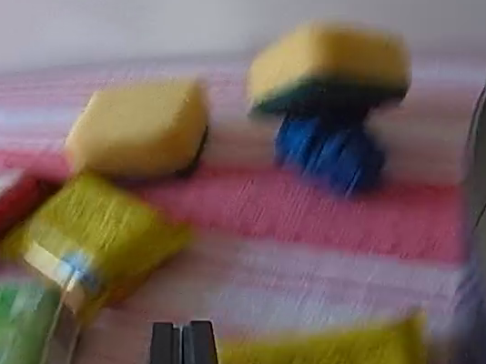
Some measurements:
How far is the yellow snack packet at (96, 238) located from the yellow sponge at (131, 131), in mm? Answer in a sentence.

The distance is about 63 mm.

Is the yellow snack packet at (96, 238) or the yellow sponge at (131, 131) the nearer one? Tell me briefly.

Closer: the yellow snack packet

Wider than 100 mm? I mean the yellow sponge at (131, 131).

no

